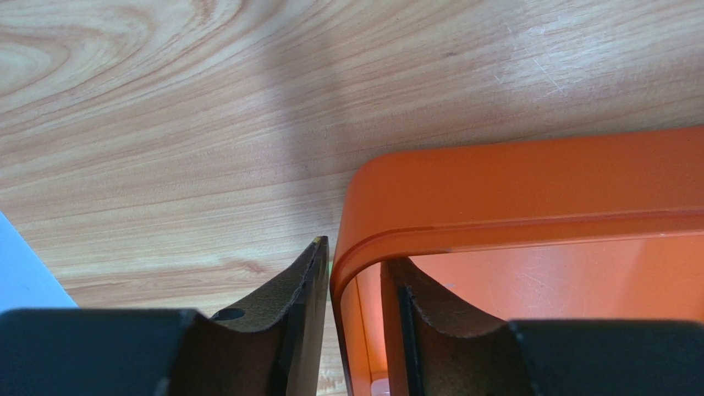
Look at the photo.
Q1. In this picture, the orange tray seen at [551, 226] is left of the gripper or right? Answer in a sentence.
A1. To grasp the orange tray seen at [551, 226], the jaws have to slide right.

